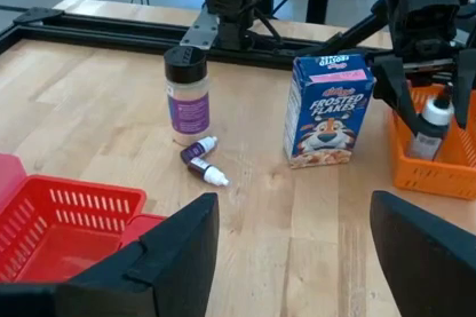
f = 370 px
> Taking x to grow rightward, would the offset dx = x_centre - x_object for the orange bin @ (469, 175) be positive or negative?
negative
> Suppose the picture is shown in a mirror. Does the orange bin @ (469, 175) then appear on the right?
no
